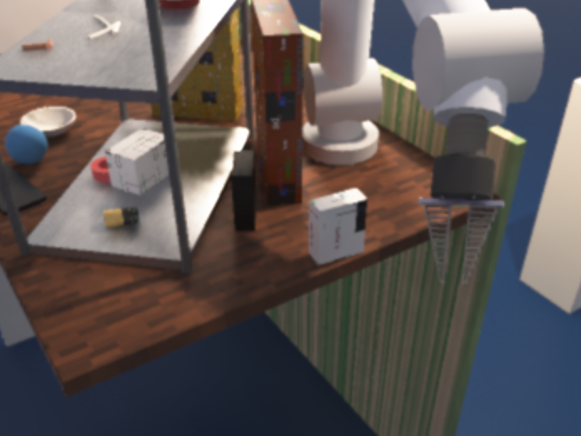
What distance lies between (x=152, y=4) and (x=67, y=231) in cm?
40.7

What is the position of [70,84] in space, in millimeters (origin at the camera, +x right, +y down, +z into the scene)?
(-262, -158, 811)

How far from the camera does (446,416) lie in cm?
142.8

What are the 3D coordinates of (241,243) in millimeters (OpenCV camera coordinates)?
(-74, 38, 997)

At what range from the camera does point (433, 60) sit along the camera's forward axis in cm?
77.0

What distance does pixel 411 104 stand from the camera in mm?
1218

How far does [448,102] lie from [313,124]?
43.0 centimetres

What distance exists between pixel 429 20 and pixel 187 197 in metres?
0.479

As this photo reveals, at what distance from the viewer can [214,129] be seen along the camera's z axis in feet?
4.148

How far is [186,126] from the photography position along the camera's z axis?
1.276 meters

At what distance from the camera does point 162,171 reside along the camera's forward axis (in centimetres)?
111.0

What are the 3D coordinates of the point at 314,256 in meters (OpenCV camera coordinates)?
(0.035, 0.056, 0.954)

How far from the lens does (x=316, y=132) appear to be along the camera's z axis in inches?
47.68

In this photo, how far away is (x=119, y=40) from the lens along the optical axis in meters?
0.929

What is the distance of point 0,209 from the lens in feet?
3.481

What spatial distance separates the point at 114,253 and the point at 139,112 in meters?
0.490

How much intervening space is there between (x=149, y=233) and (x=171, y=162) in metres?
0.188
